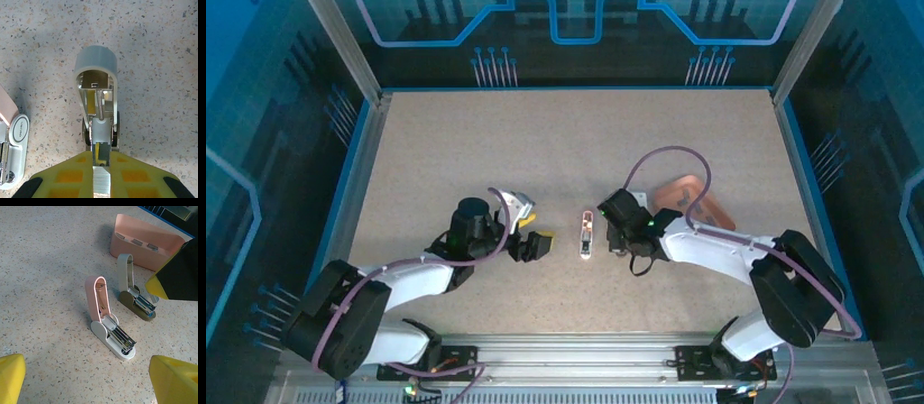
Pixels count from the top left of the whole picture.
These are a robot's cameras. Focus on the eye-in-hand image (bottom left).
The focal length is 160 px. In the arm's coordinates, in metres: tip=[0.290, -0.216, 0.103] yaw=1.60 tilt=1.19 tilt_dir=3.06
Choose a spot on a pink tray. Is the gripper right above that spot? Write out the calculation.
Pink tray: pixel (138, 257)
Going straight down, the gripper lands at: (62, 395)
Error right in the image ≈ 0.127 m
Error up in the image ≈ 0.253 m
Image right, in the arm's axes = (cos(yaw), sin(yaw)) = (cos(1.60), sin(1.60)) = (-0.029, 1.000)
Image up, in the arm's axes = (-sin(yaw), cos(yaw)) = (-1.000, -0.029)
Move = error right × image right + error up × image up = 0.127 × (-0.029, 1.000) + 0.253 × (-1.000, -0.029) = (-0.257, 0.120) m
Target = tip + move = (0.290, -0.216) + (-0.257, 0.120) = (0.033, -0.096) m
Length of the move = √((-0.257)² + 0.120²) = 0.284 m
Lined up (within 0.02 m)? 0.284 ≥ 0.02, so no
